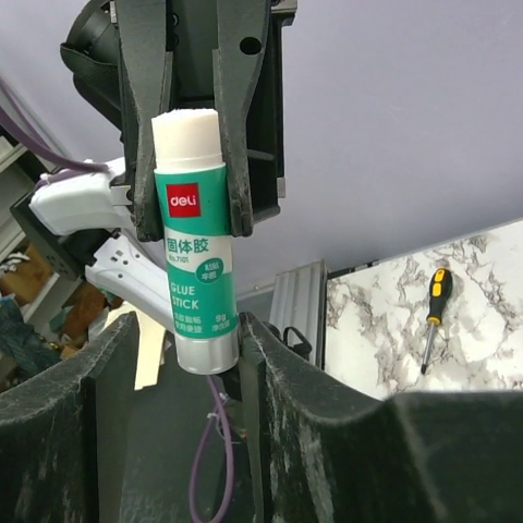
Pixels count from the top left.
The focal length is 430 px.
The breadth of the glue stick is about 18 millimetres.
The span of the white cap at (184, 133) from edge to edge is 17 millimetres.
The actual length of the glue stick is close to 75 millimetres.
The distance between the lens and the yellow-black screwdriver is 557 millimetres.
